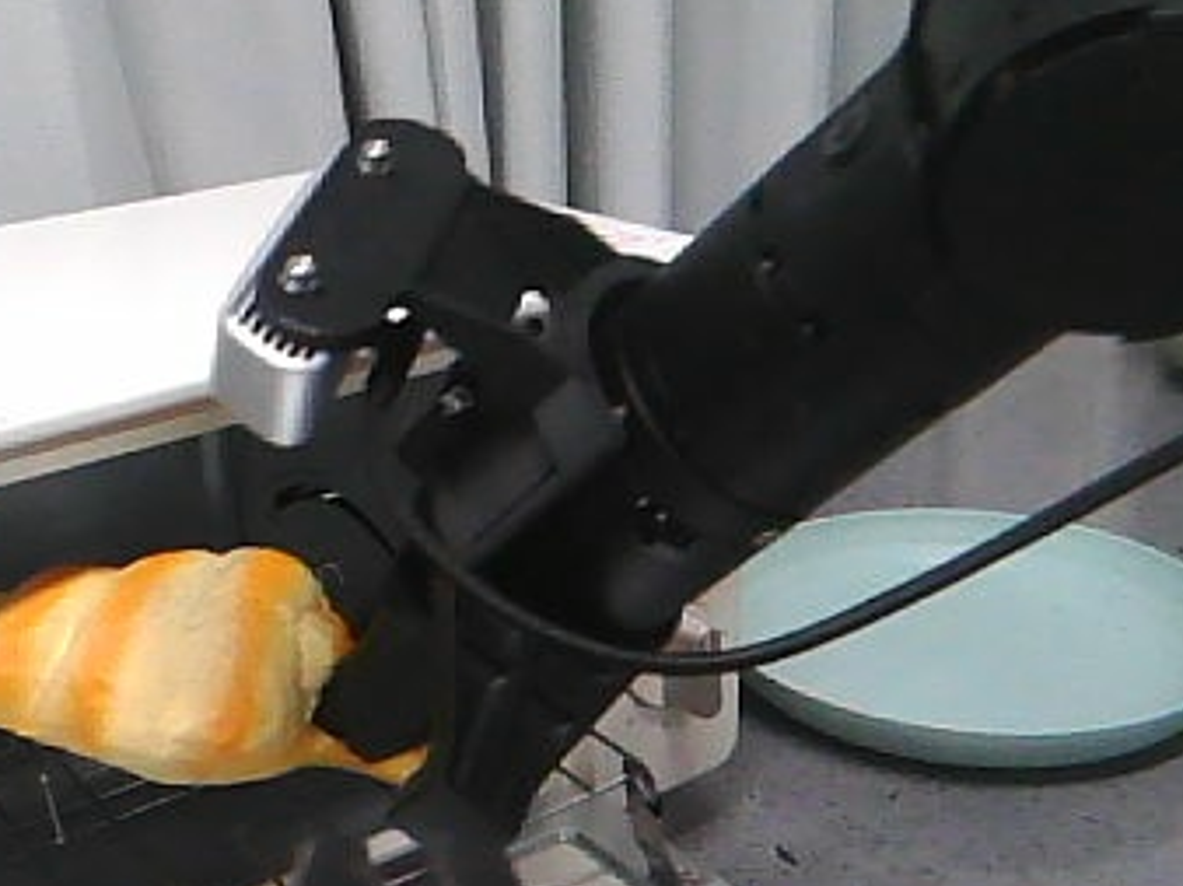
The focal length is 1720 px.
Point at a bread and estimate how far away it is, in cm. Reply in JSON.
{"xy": [176, 667], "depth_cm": 40.6}
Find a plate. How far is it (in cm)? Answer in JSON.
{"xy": [1086, 649], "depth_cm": 68.1}
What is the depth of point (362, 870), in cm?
10.6
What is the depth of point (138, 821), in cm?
53.0
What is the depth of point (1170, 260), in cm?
26.7
